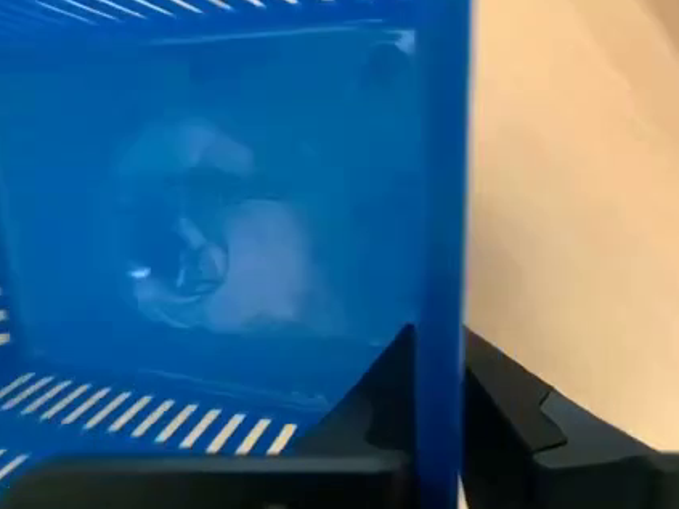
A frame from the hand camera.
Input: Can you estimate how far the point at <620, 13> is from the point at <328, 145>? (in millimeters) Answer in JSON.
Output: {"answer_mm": 101}
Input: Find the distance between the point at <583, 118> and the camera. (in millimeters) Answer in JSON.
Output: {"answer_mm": 154}
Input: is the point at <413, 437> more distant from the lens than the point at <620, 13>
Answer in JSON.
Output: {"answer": false}
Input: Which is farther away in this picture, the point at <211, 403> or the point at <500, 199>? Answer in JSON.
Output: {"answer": "point at <211, 403>"}
